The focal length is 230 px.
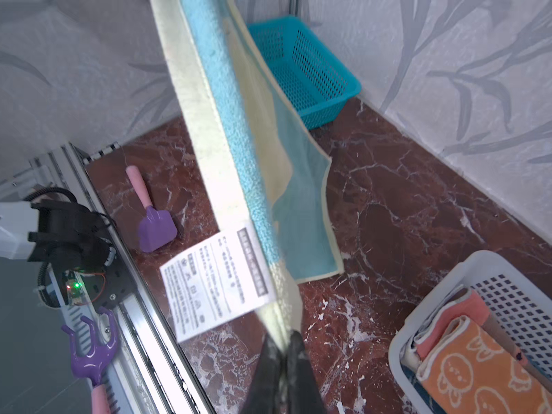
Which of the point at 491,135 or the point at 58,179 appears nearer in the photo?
the point at 491,135

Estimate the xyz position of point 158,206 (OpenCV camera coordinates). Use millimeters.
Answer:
(-261, -1, 525)

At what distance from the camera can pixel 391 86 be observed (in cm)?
63.7

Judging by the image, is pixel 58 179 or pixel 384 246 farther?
pixel 58 179

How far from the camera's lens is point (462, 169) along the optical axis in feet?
1.95

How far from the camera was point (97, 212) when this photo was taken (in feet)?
1.68

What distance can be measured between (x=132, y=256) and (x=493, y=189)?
0.84 m

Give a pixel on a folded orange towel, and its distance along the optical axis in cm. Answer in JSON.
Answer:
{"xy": [477, 373], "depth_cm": 34.0}

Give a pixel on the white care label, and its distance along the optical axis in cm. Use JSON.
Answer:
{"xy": [215, 283], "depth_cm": 8.3}

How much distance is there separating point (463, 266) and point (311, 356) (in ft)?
0.95

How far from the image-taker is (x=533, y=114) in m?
0.45

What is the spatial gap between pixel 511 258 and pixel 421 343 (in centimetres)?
32.5

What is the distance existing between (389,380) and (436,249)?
26.2cm

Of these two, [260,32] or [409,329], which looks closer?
[409,329]

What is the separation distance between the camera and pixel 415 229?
0.51 metres

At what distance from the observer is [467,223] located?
1.699 ft

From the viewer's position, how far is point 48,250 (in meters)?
0.34

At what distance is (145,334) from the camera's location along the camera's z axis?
0.41m

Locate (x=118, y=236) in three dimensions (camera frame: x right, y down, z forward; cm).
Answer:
(-32.7, 5.7, 49.2)
